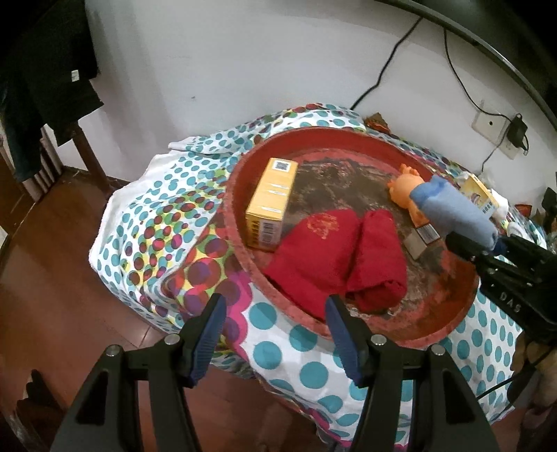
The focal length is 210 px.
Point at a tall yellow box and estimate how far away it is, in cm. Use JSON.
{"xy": [265, 211], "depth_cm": 17.4}
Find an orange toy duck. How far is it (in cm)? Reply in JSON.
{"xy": [401, 185], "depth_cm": 23.4}
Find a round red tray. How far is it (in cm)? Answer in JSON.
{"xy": [345, 168], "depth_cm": 29.8}
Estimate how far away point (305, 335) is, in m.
0.167
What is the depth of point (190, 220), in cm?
34.4
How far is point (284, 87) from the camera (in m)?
0.412
